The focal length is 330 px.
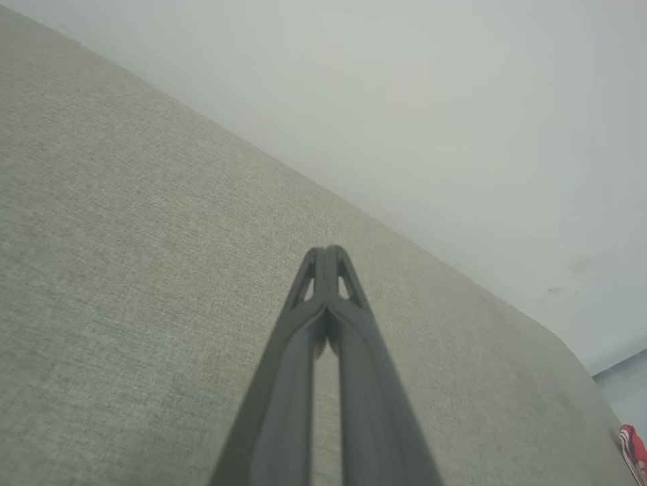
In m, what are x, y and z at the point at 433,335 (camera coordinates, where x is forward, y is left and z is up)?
(0.315, -0.106, -0.088)

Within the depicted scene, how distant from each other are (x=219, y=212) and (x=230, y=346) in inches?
4.50

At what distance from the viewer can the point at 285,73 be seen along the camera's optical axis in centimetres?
51.3

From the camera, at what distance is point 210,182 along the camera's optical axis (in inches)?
11.48

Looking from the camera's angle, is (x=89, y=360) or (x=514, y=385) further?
(x=514, y=385)

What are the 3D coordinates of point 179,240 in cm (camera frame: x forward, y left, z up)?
(22.8, 9.6, 0.2)

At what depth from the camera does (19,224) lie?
0.178 metres

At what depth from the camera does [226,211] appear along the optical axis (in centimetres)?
27.4

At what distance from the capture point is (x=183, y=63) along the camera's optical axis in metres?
0.510

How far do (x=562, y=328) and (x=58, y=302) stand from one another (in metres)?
1.121

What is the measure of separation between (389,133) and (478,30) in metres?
0.200

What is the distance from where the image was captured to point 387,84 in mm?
517

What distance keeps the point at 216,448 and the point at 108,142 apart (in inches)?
9.02

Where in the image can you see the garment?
(646, 462)

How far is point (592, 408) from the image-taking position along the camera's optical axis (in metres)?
0.416

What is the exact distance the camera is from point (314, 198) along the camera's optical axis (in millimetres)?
379

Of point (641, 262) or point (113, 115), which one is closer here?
point (113, 115)

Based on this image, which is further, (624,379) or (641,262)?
(624,379)
